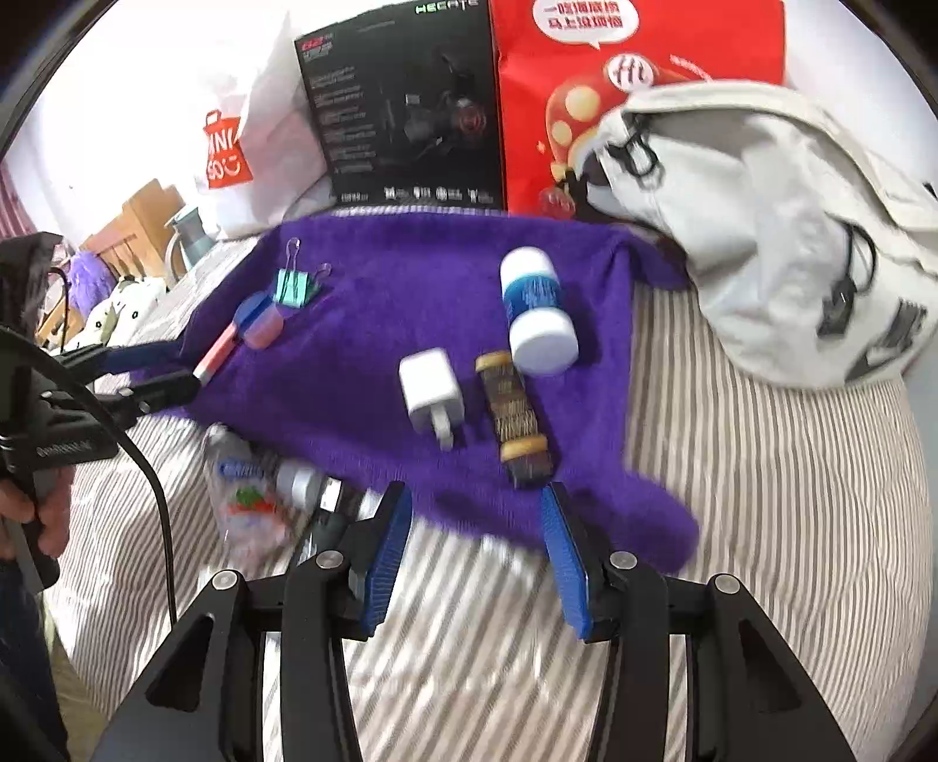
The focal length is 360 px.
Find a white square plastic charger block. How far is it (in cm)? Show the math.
Pixel: (428, 379)
Opposite edges: (420, 352), (447, 450)
Span in the image = √((447 − 420)² + (450 − 352)²) = 102 px
Physical span ≈ 5.1 cm
Distance = focal length × physical span ÷ span in the image = 360 × 5.1 ÷ 102 = 18.0 cm
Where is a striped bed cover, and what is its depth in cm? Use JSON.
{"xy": [470, 646], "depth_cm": 12.9}
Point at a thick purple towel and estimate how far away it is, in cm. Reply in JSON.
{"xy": [411, 284], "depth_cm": 25.9}
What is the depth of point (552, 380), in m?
0.198
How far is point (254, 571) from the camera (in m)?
0.153
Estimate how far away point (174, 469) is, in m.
0.192
